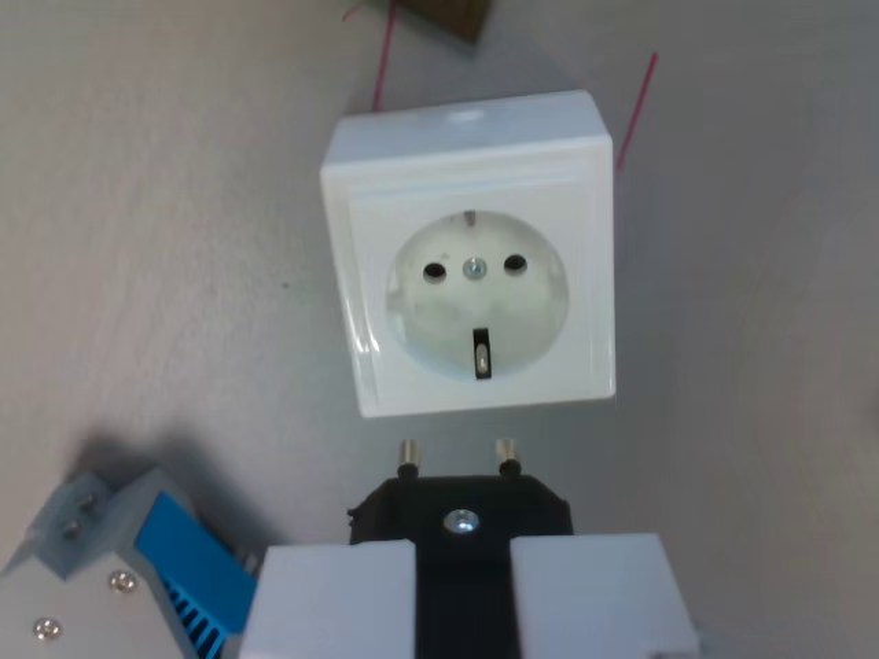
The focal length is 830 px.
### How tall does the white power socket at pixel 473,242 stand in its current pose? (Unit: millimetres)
51

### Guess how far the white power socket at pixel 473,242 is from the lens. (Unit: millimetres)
188

